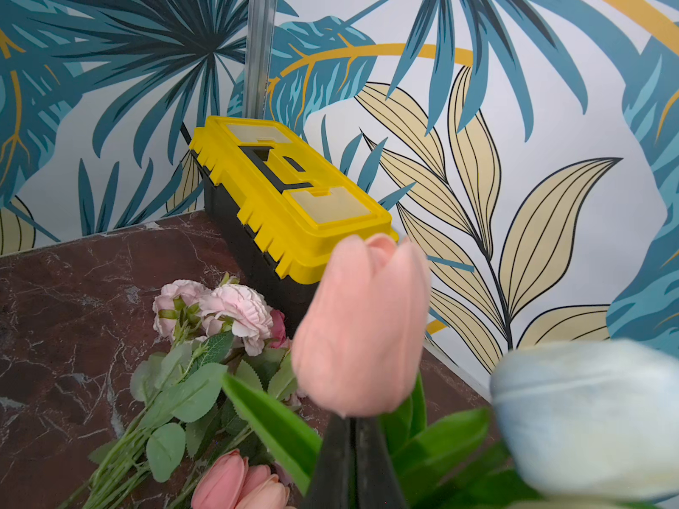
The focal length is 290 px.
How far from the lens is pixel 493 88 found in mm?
350

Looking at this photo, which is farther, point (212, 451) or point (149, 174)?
point (149, 174)

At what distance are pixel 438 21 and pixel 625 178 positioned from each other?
28.5 centimetres

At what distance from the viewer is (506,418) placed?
0.226 feet

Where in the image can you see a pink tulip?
[360, 326]

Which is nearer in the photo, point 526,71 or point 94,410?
point 94,410

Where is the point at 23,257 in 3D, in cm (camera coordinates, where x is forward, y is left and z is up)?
(40.9, 43.0, -0.4)

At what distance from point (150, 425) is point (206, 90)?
522 millimetres

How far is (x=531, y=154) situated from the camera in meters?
0.346

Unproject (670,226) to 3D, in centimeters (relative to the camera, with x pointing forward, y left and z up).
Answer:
(28.9, -35.2, 2.8)

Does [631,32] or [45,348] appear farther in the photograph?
[45,348]

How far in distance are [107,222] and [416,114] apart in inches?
22.39

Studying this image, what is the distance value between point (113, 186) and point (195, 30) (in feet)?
0.934

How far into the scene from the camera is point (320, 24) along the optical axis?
47.1 centimetres

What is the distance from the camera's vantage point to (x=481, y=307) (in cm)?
44.1

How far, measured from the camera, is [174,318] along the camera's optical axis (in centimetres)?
37.0

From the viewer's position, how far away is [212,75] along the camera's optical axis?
53.3cm

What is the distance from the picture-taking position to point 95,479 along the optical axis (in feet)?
0.717
